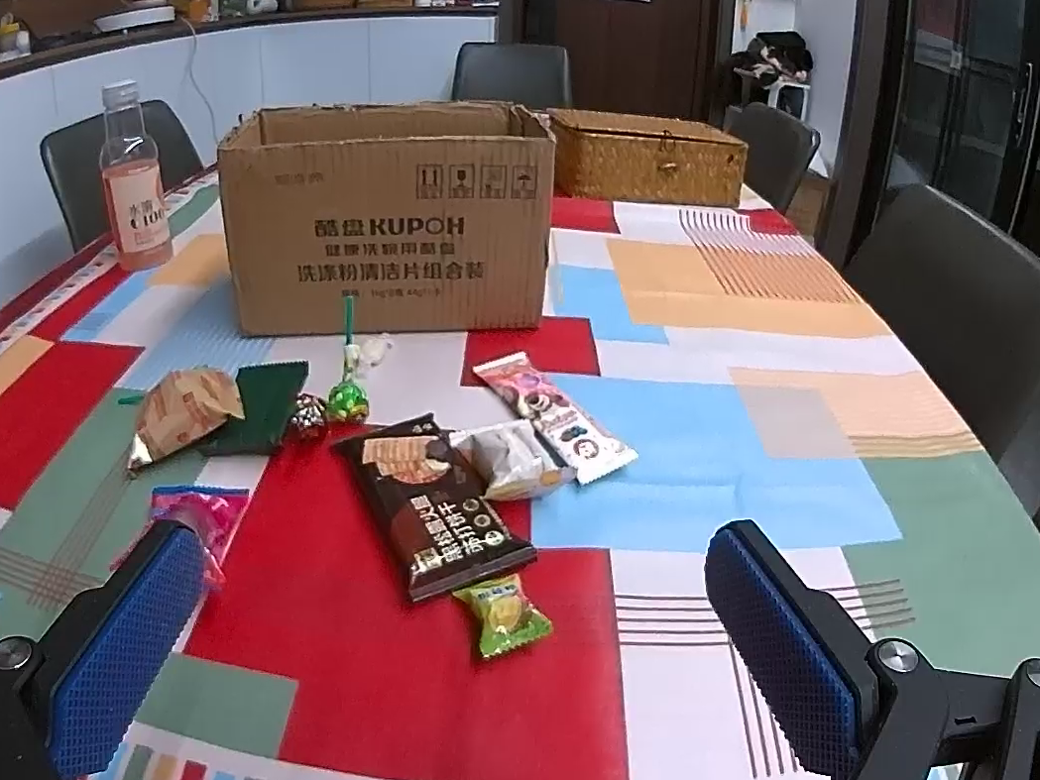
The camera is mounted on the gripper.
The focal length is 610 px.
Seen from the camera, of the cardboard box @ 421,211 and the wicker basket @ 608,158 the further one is the wicker basket.
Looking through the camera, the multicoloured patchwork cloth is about 18.8 centimeters away.
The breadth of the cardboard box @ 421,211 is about 22.9 centimeters.
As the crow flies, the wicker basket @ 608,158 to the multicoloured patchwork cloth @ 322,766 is 71.5 centimeters.
